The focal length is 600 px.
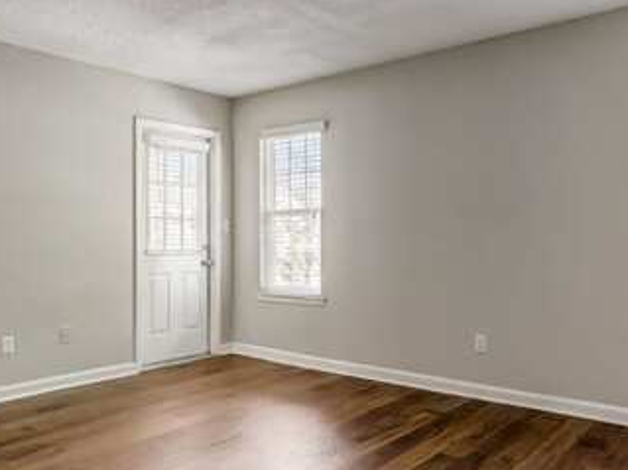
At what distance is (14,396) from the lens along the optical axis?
431 centimetres

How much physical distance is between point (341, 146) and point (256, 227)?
1.24 m

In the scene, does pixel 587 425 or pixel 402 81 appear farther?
pixel 402 81

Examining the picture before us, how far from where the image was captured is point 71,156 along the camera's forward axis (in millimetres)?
4731

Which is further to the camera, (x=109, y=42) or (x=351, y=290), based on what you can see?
(x=351, y=290)

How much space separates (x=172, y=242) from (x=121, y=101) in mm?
1342

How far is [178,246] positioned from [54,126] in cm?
156

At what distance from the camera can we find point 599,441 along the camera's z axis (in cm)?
346

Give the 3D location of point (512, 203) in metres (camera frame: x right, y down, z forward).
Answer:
(1.39, -0.22, 4.24)

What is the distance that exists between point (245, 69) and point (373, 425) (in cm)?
306

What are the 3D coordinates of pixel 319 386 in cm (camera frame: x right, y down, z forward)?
(4, 119, 472)

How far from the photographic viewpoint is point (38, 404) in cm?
418

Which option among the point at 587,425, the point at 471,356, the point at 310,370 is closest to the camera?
the point at 587,425

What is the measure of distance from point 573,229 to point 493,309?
80cm

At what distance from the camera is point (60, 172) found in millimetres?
4651

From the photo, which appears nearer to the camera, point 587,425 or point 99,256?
point 587,425

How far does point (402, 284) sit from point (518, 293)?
3.10 feet

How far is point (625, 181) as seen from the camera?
3770 mm

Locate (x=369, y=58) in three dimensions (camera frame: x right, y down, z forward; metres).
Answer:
(0.44, -1.42, 4.82)

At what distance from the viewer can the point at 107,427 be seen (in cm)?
368

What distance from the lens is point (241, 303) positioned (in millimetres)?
6002

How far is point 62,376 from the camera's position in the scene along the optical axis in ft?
15.1

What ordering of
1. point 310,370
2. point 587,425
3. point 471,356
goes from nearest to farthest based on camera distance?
1. point 587,425
2. point 471,356
3. point 310,370
